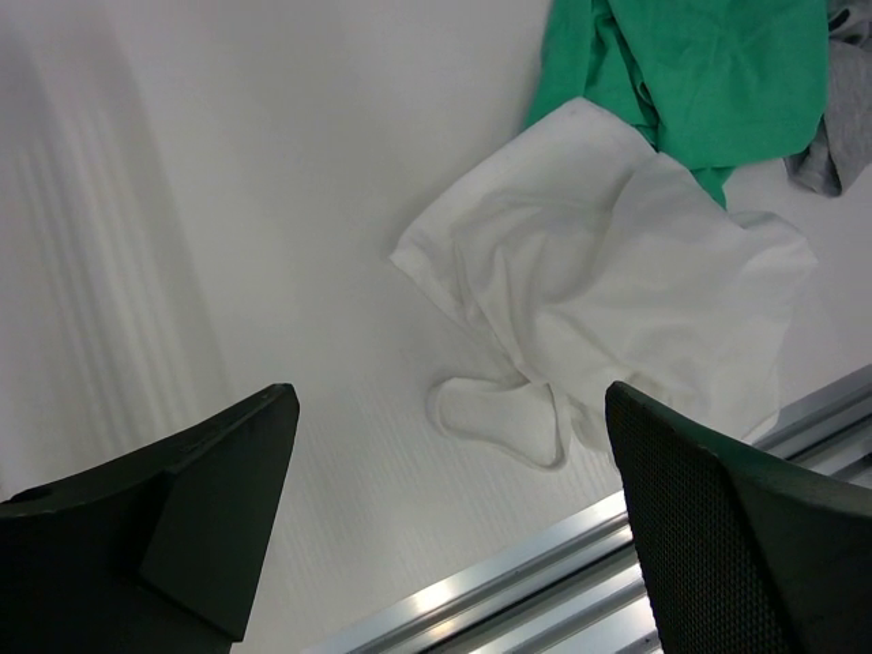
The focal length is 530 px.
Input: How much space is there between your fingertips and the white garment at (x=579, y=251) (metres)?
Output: 0.150
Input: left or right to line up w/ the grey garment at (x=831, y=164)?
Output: right
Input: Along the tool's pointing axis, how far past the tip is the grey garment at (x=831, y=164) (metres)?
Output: 0.230
